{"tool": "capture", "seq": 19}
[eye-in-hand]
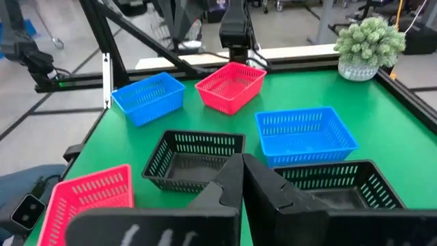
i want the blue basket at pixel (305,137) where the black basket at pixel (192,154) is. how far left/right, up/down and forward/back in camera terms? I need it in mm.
left by 222 mm, down by 33 mm, back by 6 mm
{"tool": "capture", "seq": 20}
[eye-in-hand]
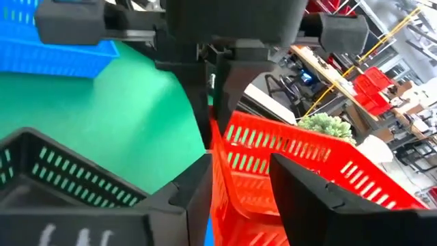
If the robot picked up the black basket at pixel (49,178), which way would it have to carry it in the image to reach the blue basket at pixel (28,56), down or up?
up
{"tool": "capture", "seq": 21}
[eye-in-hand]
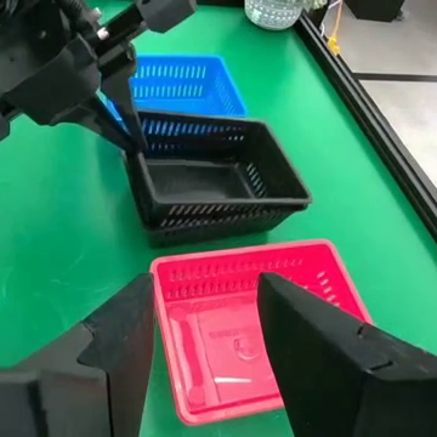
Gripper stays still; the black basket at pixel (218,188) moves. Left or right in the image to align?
left
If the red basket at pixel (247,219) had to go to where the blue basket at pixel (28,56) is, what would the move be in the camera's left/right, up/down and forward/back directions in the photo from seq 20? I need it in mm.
left by 220 mm, up by 114 mm, forward by 149 mm
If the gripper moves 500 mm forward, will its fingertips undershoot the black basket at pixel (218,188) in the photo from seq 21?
nope
